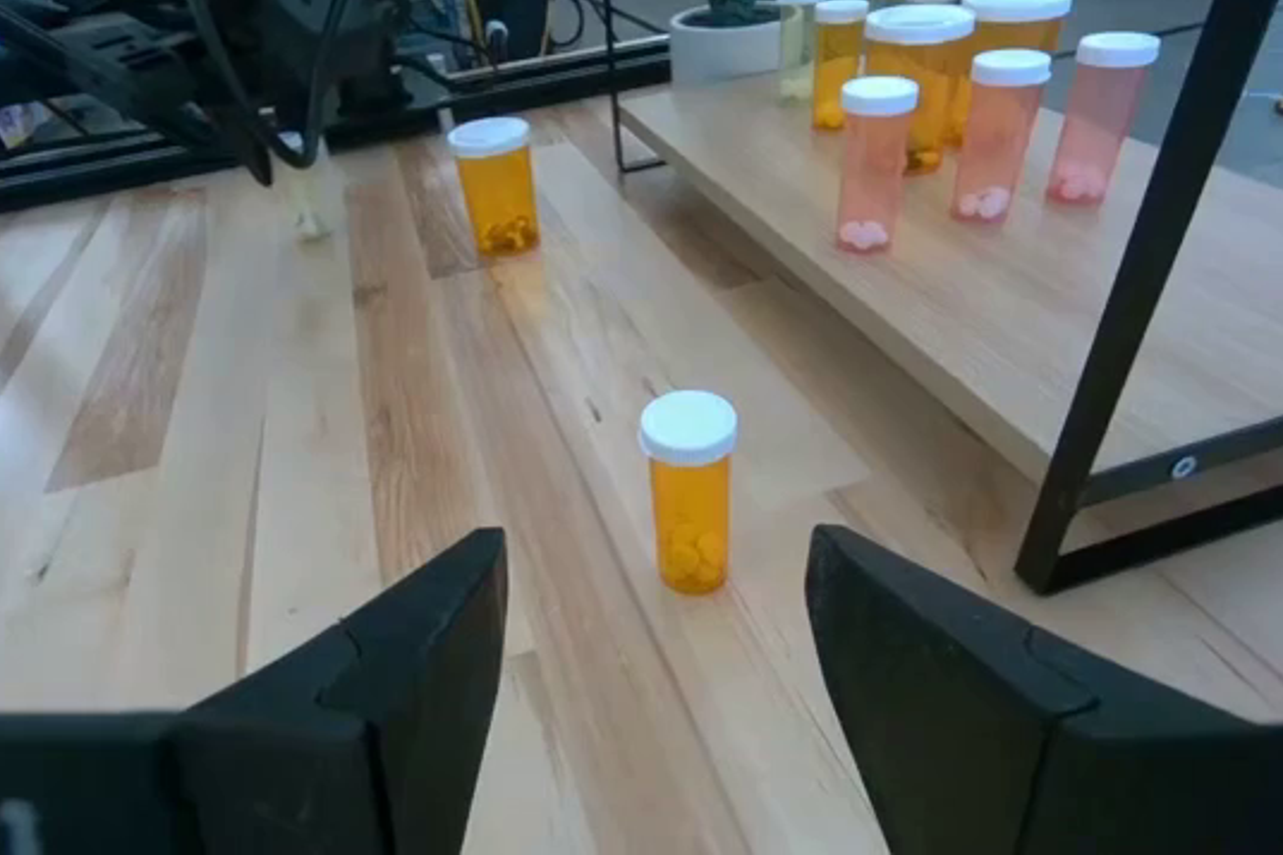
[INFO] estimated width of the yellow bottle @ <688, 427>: 2.2 centimetres.
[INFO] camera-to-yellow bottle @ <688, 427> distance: 21.4 centimetres.
